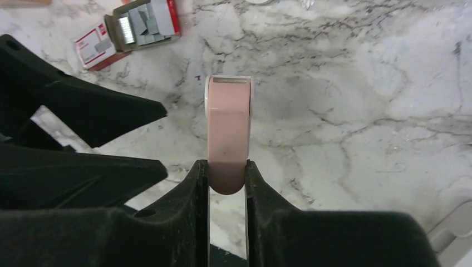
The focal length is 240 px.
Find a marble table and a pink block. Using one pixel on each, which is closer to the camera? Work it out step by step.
Marble table: at (362, 111), depth ~ 18.0 cm
Pink block: at (228, 127), depth ~ 13.0 cm
Compare the depths: 13.0 < 18.0
Answer: pink block
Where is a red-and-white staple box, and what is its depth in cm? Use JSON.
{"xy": [95, 47], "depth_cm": 26.5}
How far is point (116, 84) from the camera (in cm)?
29.2
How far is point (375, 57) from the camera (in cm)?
16.5
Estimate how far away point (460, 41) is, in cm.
14.4
